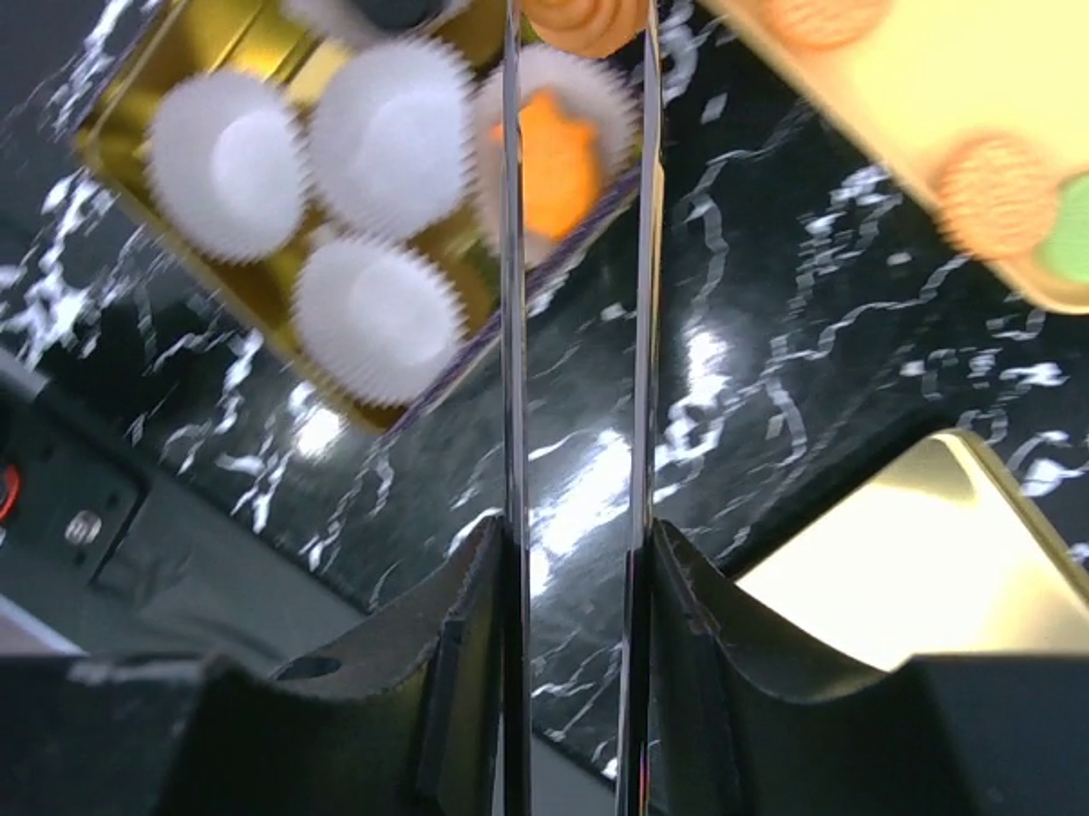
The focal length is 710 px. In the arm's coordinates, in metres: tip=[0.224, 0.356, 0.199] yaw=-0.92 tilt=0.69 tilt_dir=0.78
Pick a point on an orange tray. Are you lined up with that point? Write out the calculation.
Orange tray: at (1055, 73)
Going straight down, the gripper lands at: (624, 409)
Gap right in the image ≈ 0.173 m
Gap up in the image ≈ 0.138 m
Image right, in the arm's axes = (cos(yaw), sin(yaw)) = (cos(-0.92), sin(-0.92)) = (0.606, -0.796)
Image up, in the arm's axes = (-sin(yaw), cos(yaw)) = (0.796, 0.606)
Move = gap right × image right + gap up × image up = 0.173 × (0.606, -0.796) + 0.138 × (0.796, 0.606) = (0.215, -0.054) m
Goal = tip + move = (0.224, 0.356) + (0.215, -0.054) = (0.439, 0.302) m
Distance to move = √(0.215² + (-0.054)²) = 0.222 m
Lined up (within 0.02 m)? 0.222 ≥ 0.02, so no
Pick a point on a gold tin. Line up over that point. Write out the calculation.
Gold tin: at (934, 559)
Going straight down, the gripper lands at: (624, 409)
Gap right in the image ≈ 0.147 m
Gap up in the image ≈ -0.071 m
Image right, in the arm's axes = (cos(yaw), sin(yaw)) = (cos(-0.92), sin(-0.92)) = (0.606, -0.796)
Image up, in the arm's axes = (-sin(yaw), cos(yaw)) = (0.796, 0.606)
Move = gap right × image right + gap up × image up = 0.147 × (0.606, -0.796) + (-0.071) × (0.796, 0.606) = (0.033, -0.160) m
Goal = tip + move = (0.224, 0.356) + (0.033, -0.160) = (0.257, 0.196) m
Distance to move = √(0.033² + (-0.160)²) = 0.163 m
Already lined up (within 0.02 m)? 0.163 ≥ 0.02, so no
